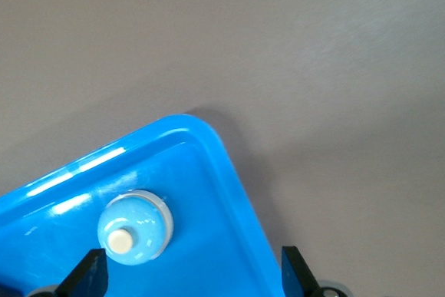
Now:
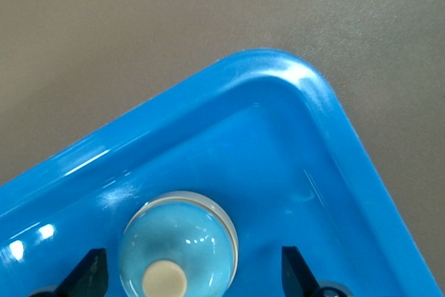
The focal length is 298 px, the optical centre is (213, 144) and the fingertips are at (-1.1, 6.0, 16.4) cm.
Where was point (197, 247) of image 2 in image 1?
[143, 224]
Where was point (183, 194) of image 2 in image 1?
[141, 192]
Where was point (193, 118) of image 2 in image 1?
[146, 149]
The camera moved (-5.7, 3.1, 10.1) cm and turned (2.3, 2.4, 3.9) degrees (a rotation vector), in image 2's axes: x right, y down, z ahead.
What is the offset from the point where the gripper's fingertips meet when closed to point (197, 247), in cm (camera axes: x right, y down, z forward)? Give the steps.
Same point in image 1: (143, 224)
Lens distortion: small
Corrected for the turn = (143, 224) rotated by (-2.3, -2.4, -3.9) degrees = (135, 243)
Disparity in x = 135 - 197 = -62 px
Pixels from centre = 135 - 213 = -78 px
Depth = (focal length × move right - pixels from centre × move ahead) / disparity = (298 × (-5.7) - (-78) × 10.1) / (-62) = (-1698.6 - (-787.8)) / (-62) = -910.8 / (-62) = 14.7 cm
Right of the camera = (x - centre x) × depth / focal length = (197 - 213) × 14.7 / 298 = -0.8 cm
Down from the camera = (y - centre y) × depth / focal length = (247 - 144) × 14.7 / 298 = 5.1 cm
From the fingertips = (right, down, depth) - fingertips = (-0.8, 5.1, 14.7) - (-1.1, 6.0, 16.4) = (0.3, -0.9, -1.7) cm
Between the fingers? maybe
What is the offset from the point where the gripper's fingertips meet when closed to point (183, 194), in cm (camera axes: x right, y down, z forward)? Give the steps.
Same point in image 1: (141, 192)
Lens distortion: small
Corrected for the turn = (141, 192) rotated by (-2.3, -2.4, -3.9) degrees = (131, 210)
Disparity in x = 131 - 183 = -52 px
Pixels from centre = 131 - 213 = -82 px
Depth = (focal length × move right - pixels from centre × move ahead) / disparity = (298 × (-5.7) - (-82) × 10.1) / (-52) = (-1698.6 - (-828.2)) / (-52) = -870.4 / (-52) = 16.7 cm
Right of the camera = (x - centre x) × depth / focal length = (183 - 213) × 16.7 / 298 = -1.7 cm
Down from the camera = (y - centre y) × depth / focal length = (194 - 144) × 16.7 / 298 = 2.8 cm
From the fingertips = (right, down, depth) - fingertips = (-1.7, 2.8, 16.7) - (-1.1, 6.0, 16.4) = (-0.6, -3.2, 0.3) cm
Between the fingers? no
